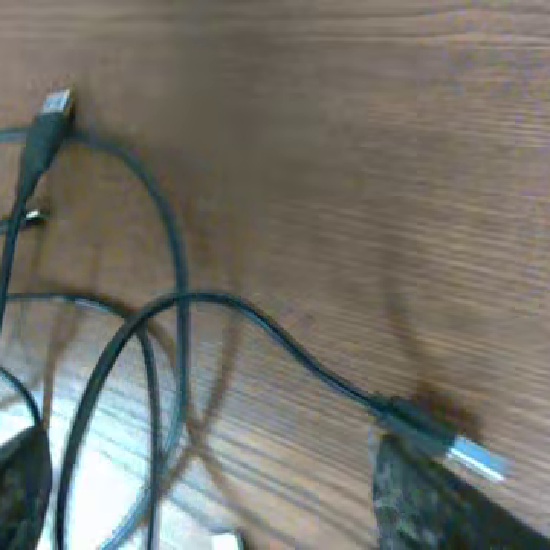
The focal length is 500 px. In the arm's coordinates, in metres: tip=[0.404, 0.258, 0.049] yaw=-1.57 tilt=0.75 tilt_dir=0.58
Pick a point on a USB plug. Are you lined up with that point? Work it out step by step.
USB plug: at (52, 106)
Spot straight below the gripper: (307, 422)
Offset right in the image ≈ -0.105 m
Offset up in the image ≈ 0.123 m
Image right, in the arm's axes = (cos(yaw), sin(yaw)) = (cos(-1.57), sin(-1.57)) = (0.001, -1.000)
Image up, in the arm's axes = (-sin(yaw), cos(yaw)) = (1.000, 0.001)
Move = offset right × image right + offset up × image up = -0.105 × (0.001, -1.000) + 0.123 × (1.000, 0.001) = (0.123, 0.105) m
New position = tip + move = (0.404, 0.258) + (0.123, 0.105) = (0.527, 0.363) m
Distance to move = √(0.123² + 0.105²) = 0.162 m
Lined up (within 0.02 m)? 0.162 ≥ 0.02, so no
